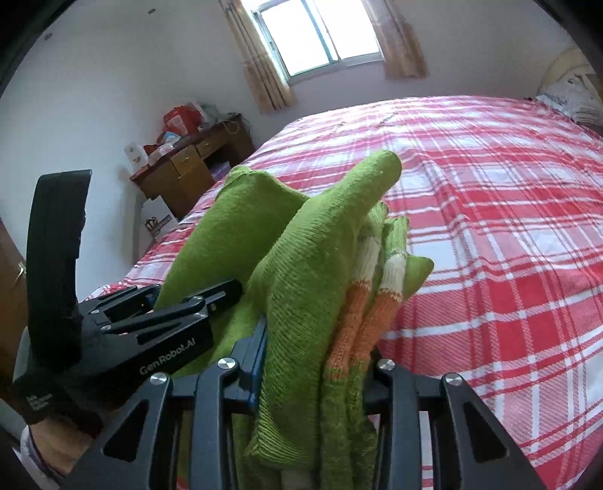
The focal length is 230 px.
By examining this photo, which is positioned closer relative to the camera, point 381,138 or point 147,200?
point 381,138

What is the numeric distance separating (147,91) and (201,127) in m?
0.76

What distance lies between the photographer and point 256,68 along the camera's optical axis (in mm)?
1507

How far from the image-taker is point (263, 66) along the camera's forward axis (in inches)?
58.41

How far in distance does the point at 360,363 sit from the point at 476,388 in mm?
86

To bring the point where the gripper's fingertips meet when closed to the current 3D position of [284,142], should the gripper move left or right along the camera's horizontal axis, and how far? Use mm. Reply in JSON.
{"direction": "left", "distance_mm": 67}

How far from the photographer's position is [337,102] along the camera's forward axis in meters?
1.66

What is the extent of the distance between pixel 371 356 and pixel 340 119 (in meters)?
0.94

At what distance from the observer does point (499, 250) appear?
14.6cm

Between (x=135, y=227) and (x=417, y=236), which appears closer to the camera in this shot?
(x=417, y=236)

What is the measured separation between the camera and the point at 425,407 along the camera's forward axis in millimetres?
62

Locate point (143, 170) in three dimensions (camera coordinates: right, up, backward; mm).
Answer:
(-1218, 677, -1370)

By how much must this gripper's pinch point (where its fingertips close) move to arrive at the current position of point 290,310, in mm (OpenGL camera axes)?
(-6, 17, 43)

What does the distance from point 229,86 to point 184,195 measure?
4.166 ft

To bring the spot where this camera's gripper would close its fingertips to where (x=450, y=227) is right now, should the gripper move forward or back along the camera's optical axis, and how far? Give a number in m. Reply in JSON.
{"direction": "forward", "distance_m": 0.059}

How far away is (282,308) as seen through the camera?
88 mm

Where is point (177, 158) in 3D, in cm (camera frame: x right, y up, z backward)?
(-90.0, 71.7, -137.2)

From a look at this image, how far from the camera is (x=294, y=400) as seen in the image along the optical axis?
73 millimetres

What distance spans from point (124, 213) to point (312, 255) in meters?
2.00

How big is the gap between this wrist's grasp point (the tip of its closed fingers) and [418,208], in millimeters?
184

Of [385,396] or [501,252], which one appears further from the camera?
[501,252]

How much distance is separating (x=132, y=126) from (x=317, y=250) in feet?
7.49

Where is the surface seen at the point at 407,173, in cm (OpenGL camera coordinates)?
(14.9, 12.3, -29.3)

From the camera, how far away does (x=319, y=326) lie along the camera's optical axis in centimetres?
8.4

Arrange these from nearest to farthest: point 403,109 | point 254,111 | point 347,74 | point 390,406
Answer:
point 390,406 → point 403,109 → point 347,74 → point 254,111

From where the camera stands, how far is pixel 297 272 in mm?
91

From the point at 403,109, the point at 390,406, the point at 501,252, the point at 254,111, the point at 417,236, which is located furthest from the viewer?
the point at 254,111
